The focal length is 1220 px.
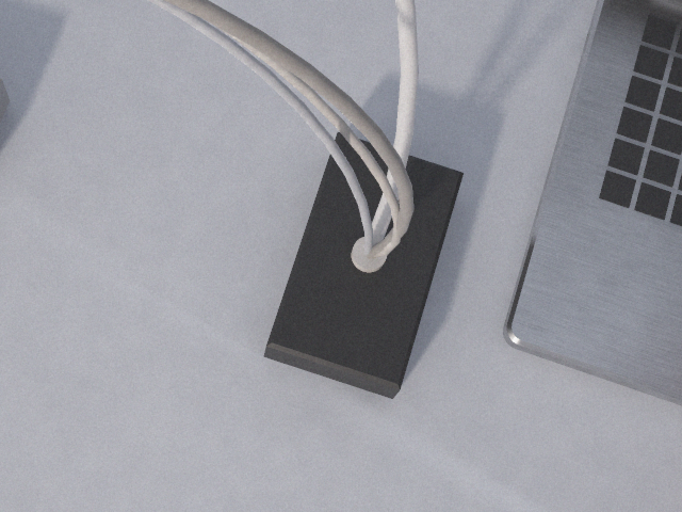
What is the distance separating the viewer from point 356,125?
1.307ft

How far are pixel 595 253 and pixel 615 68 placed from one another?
10.4cm

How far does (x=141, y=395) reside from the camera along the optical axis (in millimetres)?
582

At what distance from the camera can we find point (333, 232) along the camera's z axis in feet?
1.930

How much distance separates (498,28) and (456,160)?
3.22 inches

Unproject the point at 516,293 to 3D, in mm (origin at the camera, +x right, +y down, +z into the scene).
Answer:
(87, 19, 607)

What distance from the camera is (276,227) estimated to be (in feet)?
2.015

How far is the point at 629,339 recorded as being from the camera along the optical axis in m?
0.605

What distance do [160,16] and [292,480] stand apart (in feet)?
0.828

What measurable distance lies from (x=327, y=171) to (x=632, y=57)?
182 millimetres

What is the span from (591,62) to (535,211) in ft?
0.286

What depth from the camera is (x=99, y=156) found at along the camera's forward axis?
61.5cm

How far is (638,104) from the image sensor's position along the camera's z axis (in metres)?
0.643

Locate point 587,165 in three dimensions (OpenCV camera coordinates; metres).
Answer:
(0.127, -0.046, 0.630)

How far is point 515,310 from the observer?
60.3 cm

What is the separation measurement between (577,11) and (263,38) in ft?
1.161

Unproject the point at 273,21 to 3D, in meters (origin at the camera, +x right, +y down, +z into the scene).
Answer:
(-0.036, -0.125, 0.648)

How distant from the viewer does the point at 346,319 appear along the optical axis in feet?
1.890
